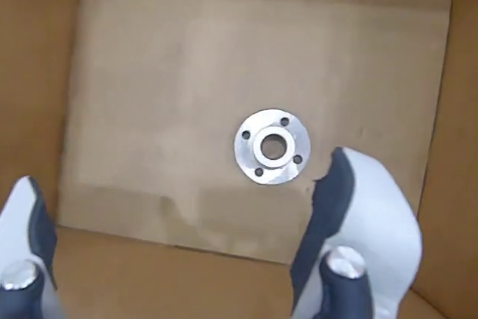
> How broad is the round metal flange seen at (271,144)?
58 mm
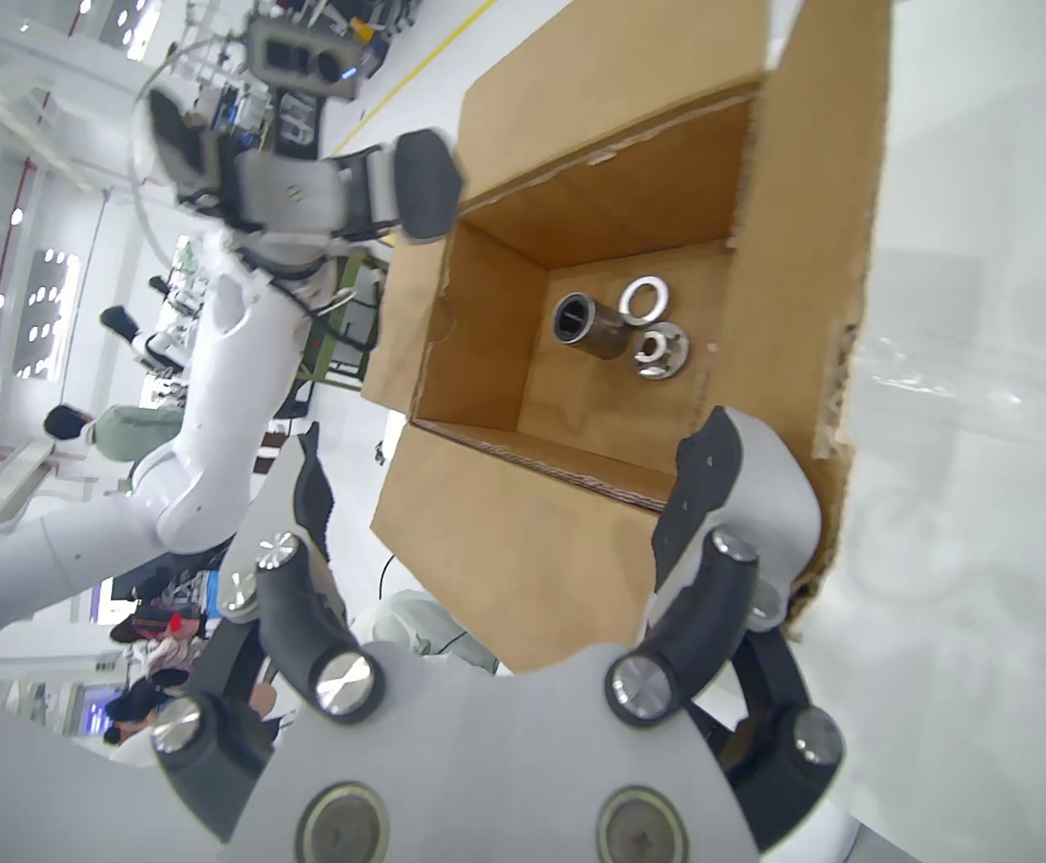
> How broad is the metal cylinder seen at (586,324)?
48 mm
